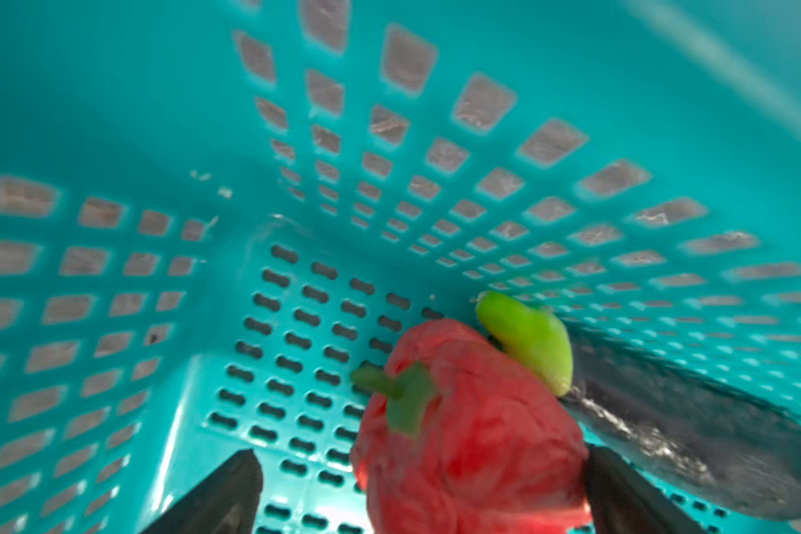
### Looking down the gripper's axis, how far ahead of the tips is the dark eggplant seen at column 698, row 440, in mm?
Estimated 17 millimeters.

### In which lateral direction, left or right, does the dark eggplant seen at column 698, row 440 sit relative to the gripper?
Should be right.

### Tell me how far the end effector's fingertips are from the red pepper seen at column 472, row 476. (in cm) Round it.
It measures 2 centimeters.

